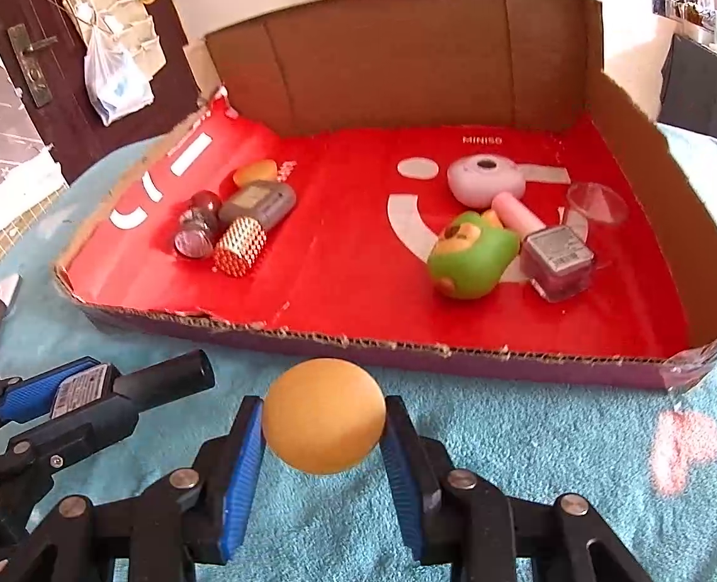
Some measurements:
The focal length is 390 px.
- Point to a bottle, then give the depth in centimeters.
- column 130, row 375, 12.6 cm
- Depth reading at point column 179, row 455? (in centimeters) Tell me briefly.
- 16.2 cm.
- Figure out whether the green toy or point column 321, row 116 is nearer the camera. Tell me briefly.
- The green toy, I think.
- Relative to the camera, is point column 326, row 209 nearer than point column 252, row 95? Answer yes or no.
- yes
